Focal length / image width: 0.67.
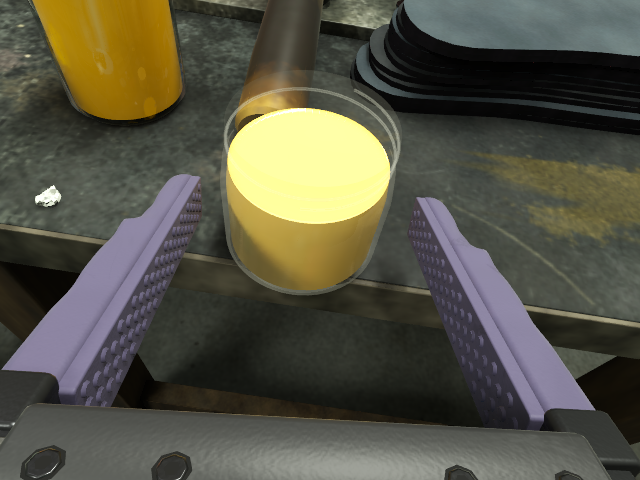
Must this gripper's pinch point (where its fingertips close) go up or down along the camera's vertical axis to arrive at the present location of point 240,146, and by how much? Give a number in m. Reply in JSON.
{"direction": "up", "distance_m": 0.022}

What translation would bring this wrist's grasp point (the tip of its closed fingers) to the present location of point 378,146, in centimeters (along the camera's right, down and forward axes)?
(2.8, -2.4, 0.4)

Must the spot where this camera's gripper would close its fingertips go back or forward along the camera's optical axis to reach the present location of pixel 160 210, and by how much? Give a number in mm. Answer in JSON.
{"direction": "back", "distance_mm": 36}

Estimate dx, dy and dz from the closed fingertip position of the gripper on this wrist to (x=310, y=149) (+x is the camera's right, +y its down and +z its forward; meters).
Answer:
(0.001, -0.022, 0.000)

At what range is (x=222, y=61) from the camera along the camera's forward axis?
27.6cm

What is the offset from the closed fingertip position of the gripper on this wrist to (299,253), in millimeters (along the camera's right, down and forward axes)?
(-3, 18, -11)

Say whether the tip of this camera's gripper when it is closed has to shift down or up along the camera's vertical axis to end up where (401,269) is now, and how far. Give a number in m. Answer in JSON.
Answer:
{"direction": "down", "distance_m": 0.026}

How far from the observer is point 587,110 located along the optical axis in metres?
0.267

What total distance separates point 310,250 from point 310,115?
60 mm

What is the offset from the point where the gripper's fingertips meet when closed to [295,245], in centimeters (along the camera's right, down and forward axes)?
(-0.4, 1.5, -1.4)

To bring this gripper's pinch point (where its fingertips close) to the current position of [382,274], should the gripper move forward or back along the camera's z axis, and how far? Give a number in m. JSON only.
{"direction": "forward", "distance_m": 0.026}

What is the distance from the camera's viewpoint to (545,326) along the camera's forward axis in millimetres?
200

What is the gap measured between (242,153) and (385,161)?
0.055 m

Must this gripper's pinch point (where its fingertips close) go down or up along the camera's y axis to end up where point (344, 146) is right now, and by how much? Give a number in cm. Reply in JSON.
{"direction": "up", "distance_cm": 2.4}

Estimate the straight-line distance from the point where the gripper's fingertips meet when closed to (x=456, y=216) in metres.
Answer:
0.090

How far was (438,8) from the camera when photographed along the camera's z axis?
254 millimetres

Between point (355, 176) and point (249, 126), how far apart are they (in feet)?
0.155

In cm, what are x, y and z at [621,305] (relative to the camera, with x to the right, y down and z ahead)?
(13.8, 3.0, 19.8)

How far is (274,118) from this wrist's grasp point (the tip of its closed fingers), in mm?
40

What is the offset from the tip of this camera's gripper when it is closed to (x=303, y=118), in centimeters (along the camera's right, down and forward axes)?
(-0.2, -3.7, 1.0)
